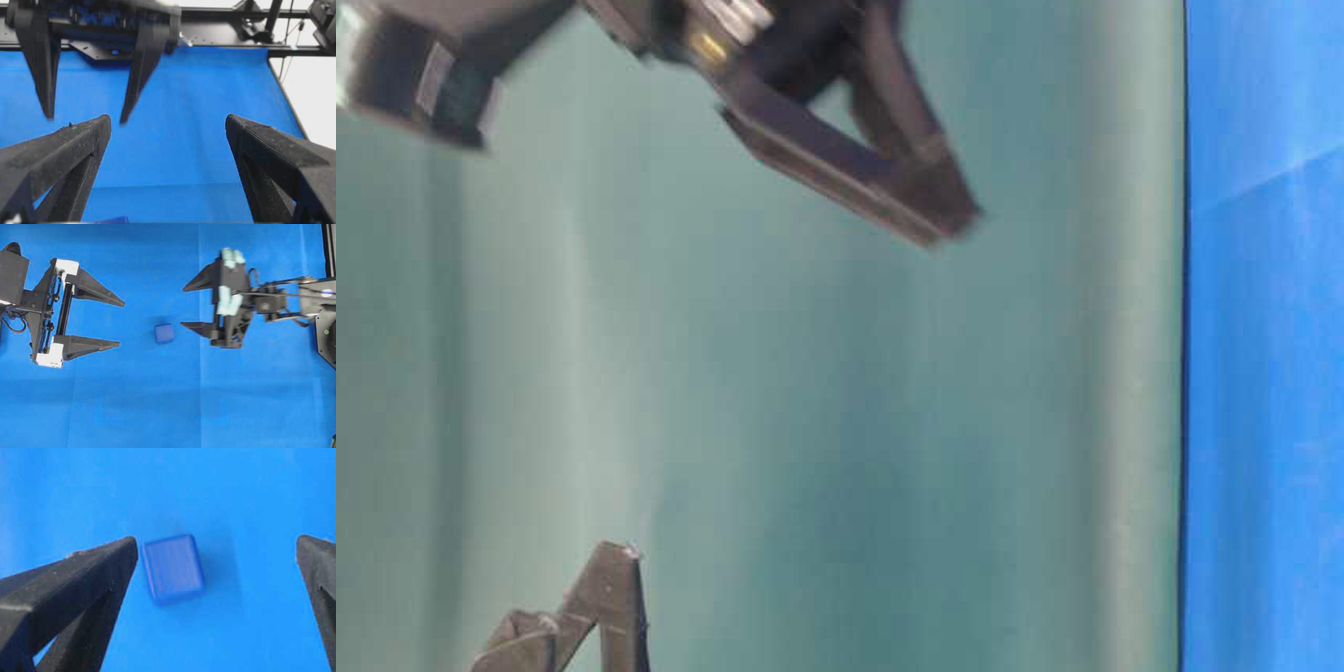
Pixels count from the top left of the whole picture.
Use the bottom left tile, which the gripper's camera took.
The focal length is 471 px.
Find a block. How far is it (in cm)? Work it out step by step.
Pixel: (173, 568)
Endpoints: (166, 538), (180, 601)
Span in the image = √((180 − 166)² + (601 − 538)²) = 65 px
Actual span ≈ 4.6 cm
Distance from the camera = focal length × actual span / span in the image = 471 × 4.6 / 65 = 33.3 cm
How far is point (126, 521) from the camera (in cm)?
37.2
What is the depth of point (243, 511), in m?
0.383
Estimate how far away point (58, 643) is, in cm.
12.3
